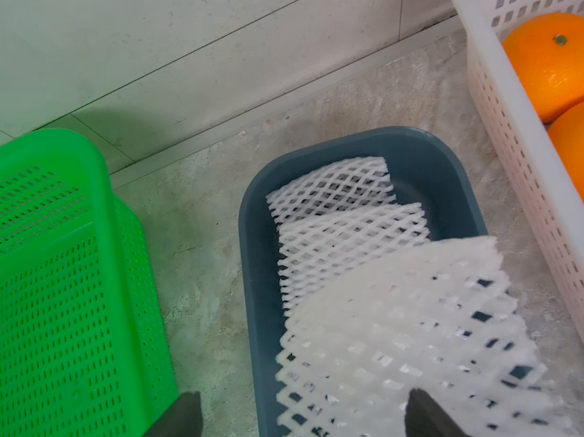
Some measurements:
Is the bin at [256, 269] on the left or right of the gripper as seen in the photo? Use a full sentence. For alignment with the bin at [256, 269], the direction of travel is left.
fingertips to the bin at [256, 269], forward component along the gripper's pointing direction only in centimeters? Use a full sentence. The gripper's remaining advance to be level with the bin at [256, 269] is 13.0 cm.
